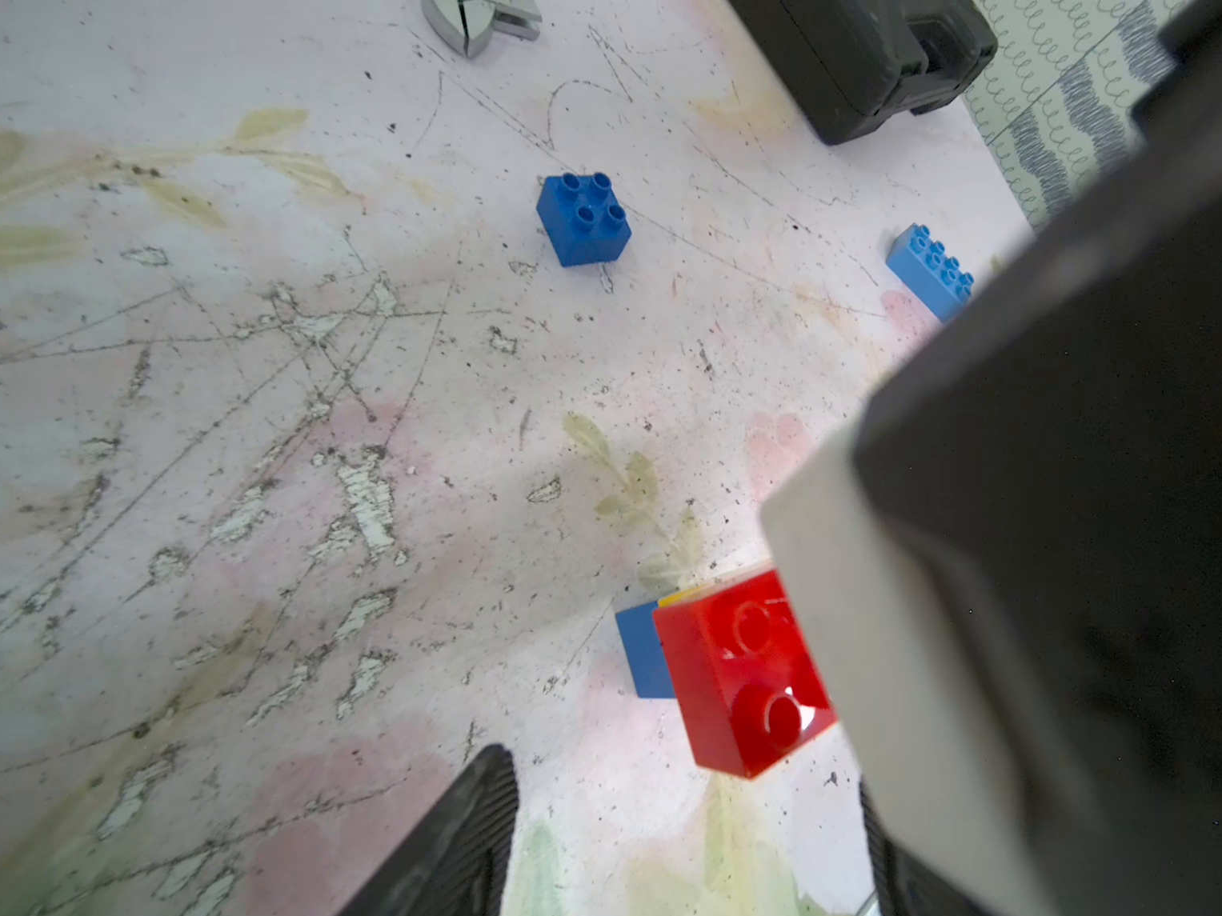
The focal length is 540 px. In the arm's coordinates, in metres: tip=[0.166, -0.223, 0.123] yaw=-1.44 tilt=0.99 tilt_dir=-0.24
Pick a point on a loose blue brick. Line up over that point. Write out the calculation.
Loose blue brick: pixel (582, 216)
Going straight down, the gripper lands at: (533, 751)
Error right in the image ~ -0.007 m, ignoring height (the point only appears right of the landing spot because of the viewpoint)
Error up in the image ~ 0.204 m
Image right, in the arm's axes = (cos(yaw), sin(yaw)) = (cos(-1.44), sin(-1.44)) = (0.130, -0.991)
Image up, in the arm's axes = (-sin(yaw), cos(yaw)) = (0.991, 0.130)
Move = error right * image right + error up * image up = -0.007 * (0.130, -0.991) + 0.204 * (0.991, 0.130) = (0.201, 0.033) m
New position = tip + move = (0.166, -0.223) + (0.201, 0.033) = (0.367, -0.190) m
Distance to move = sqrt(0.201**2 + 0.033**2) = 0.204 m
Lined up before the move (within 0.02 m)? 0.204 >= 0.02, so no
